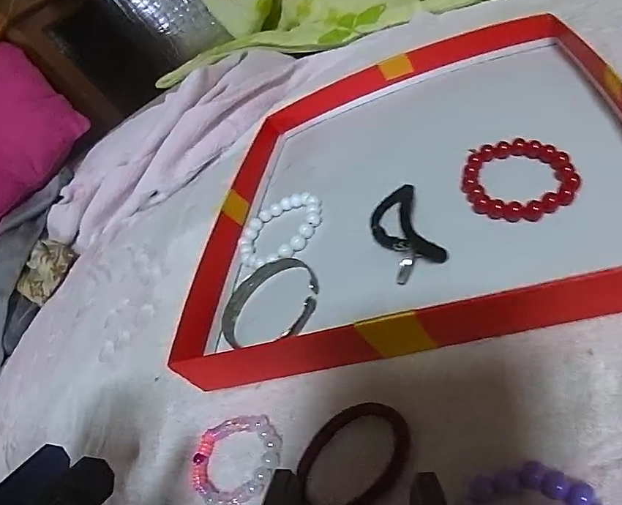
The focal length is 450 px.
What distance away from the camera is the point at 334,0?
0.670 m

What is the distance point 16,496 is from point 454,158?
0.295 m

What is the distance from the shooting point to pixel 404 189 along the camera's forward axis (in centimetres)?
25.0

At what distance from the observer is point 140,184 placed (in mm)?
606

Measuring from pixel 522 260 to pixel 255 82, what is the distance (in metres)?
0.479

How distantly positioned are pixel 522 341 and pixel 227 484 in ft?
0.499

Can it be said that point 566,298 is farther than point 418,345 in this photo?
No

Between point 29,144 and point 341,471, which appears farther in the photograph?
point 29,144

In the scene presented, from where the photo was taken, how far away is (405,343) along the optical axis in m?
0.179

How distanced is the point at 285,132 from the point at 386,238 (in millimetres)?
216

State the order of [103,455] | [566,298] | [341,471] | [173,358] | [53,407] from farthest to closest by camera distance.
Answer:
[53,407] > [103,455] > [173,358] > [341,471] > [566,298]

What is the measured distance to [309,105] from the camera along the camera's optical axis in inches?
15.50

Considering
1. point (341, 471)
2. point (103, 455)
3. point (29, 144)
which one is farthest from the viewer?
point (29, 144)

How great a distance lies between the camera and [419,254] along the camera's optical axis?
0.217m

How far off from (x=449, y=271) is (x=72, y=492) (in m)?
0.188

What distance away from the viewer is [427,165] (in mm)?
265

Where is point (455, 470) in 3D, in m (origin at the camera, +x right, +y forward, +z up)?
(0.052, 0.140, -0.076)

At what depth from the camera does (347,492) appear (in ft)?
0.517

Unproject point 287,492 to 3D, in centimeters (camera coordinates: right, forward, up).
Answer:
(-0.7, 10.0, -5.9)

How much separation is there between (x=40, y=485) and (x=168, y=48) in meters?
1.060

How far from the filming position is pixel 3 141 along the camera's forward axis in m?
0.715

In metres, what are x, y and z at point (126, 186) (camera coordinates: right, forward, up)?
(-0.264, 0.611, 0.107)

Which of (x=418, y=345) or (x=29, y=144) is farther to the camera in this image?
(x=29, y=144)
